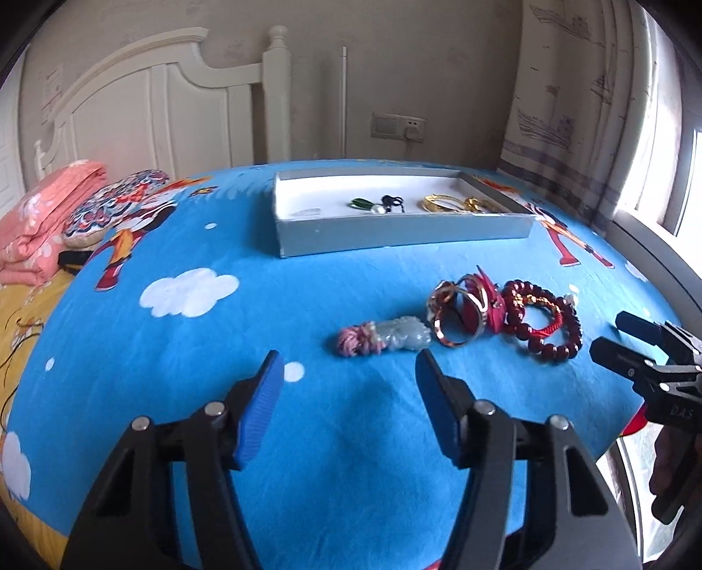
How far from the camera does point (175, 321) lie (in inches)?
6.30

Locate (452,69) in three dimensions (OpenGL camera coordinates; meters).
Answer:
(0.338, 0.727, -0.624)

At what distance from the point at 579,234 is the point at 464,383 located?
1.473 feet

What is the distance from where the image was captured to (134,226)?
27.7cm

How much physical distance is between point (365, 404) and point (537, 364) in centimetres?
11.6

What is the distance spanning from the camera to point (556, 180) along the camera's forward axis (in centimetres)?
50.7

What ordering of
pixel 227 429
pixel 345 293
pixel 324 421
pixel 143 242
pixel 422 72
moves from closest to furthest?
pixel 227 429 → pixel 324 421 → pixel 345 293 → pixel 143 242 → pixel 422 72

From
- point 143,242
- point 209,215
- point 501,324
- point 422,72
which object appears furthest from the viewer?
point 422,72

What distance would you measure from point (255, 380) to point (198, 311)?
0.108 metres

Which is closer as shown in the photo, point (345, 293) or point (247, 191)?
point (345, 293)

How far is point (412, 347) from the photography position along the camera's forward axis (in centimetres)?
14.9

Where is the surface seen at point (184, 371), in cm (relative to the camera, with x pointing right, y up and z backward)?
(-9.6, -4.8, -13.1)

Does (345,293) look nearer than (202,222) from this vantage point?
Yes

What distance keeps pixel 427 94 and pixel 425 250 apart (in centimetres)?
77.3

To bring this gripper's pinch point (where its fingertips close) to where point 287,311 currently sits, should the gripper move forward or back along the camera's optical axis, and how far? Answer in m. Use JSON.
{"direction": "forward", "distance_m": 0.044}

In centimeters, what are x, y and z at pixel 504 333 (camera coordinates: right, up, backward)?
(10.7, -3.0, -16.3)

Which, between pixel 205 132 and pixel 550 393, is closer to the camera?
pixel 550 393

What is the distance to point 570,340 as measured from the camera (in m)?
0.151

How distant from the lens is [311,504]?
0.085 meters

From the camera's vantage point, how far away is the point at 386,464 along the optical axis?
101mm

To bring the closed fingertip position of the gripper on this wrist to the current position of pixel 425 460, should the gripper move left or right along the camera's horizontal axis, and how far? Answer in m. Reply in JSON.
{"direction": "right", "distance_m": 0.035}

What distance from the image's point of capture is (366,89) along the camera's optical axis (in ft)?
2.261

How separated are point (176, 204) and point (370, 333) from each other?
357mm

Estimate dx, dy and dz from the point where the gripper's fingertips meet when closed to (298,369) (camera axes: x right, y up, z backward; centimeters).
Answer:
(-2.8, -0.9, -0.9)

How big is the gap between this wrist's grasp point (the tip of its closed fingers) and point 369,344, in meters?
0.017

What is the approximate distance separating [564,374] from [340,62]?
2.789 feet

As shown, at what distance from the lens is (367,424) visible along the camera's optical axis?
0.117m
